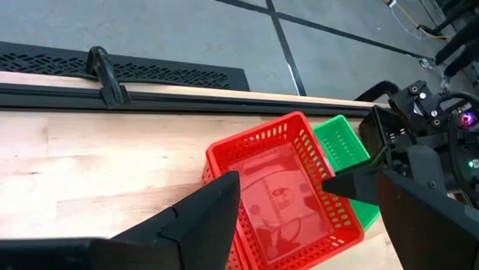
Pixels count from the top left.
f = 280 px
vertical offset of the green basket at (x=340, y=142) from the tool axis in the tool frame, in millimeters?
down 120 mm
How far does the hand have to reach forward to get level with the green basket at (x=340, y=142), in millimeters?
roughly 346 mm
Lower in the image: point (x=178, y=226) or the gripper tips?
point (x=178, y=226)
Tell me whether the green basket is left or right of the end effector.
right
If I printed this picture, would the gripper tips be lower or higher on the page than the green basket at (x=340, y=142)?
lower
